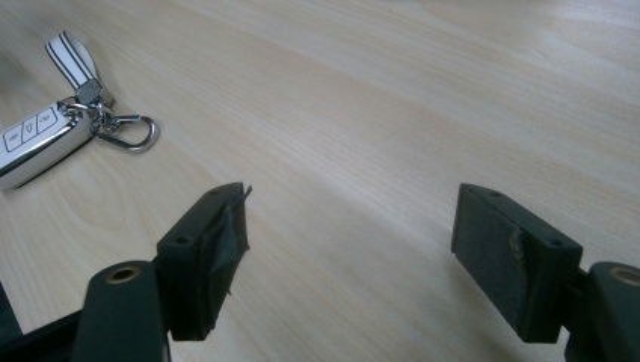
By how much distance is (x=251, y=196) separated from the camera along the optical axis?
0.499ft

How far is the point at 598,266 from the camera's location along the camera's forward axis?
6.2cm

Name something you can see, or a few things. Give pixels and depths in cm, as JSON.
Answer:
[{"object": "carabiner clip", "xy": [129, 131], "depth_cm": 19.5}]

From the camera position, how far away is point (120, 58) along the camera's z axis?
232 mm

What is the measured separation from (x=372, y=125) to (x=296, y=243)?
2.47 inches

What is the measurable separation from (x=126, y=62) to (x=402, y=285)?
0.759ft

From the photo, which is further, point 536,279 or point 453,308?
point 453,308

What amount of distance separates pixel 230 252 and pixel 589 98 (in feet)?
0.478

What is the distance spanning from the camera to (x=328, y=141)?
0.153 m

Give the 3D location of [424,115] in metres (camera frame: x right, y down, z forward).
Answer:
(0.047, -0.029, 0.145)

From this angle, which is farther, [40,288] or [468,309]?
[40,288]

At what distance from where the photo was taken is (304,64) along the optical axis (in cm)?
17.9

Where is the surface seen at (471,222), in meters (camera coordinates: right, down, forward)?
(0.040, 0.011, 0.085)

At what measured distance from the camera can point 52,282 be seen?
0.531ft

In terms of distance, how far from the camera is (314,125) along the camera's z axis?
0.159 metres

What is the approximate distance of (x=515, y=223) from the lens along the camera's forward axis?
0.071 m

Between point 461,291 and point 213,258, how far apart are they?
85mm

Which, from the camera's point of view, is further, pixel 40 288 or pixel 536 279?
pixel 40 288
